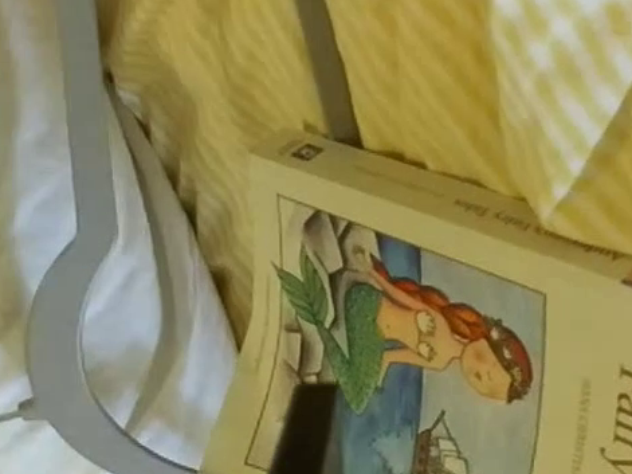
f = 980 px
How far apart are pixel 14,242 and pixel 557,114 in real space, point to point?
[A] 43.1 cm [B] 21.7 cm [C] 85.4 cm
B

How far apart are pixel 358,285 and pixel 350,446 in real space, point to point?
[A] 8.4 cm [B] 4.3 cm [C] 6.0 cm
C

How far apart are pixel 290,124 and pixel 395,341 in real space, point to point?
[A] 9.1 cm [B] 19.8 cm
A

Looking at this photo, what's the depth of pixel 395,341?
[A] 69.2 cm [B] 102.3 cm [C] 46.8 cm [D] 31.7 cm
D

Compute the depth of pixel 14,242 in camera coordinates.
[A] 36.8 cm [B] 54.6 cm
A

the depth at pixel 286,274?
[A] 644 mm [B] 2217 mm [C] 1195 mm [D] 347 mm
D

